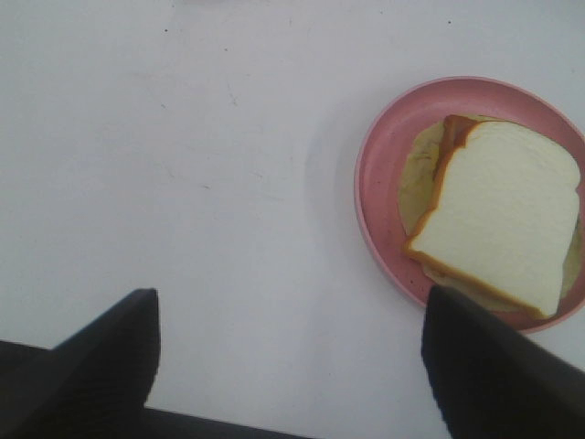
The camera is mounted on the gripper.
Relative to the camera, pixel 444,108 sits at a depth of 39.4 cm.
Pixel 120,110 is at a depth of 38.4 cm.
From the lens, pixel 206,114 is about 38.9 cm away.
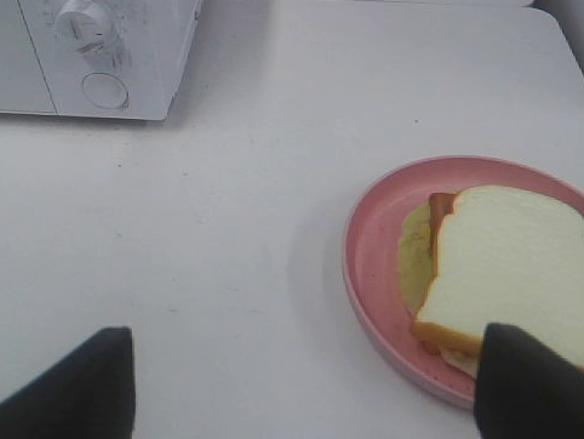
Relative to the camera, pixel 80,43 sits at a depth of 44.8 cm.
Pixel 561,264 is at a depth of 38.7 cm.
From the lens, pixel 201,314 is about 41.6 cm away.
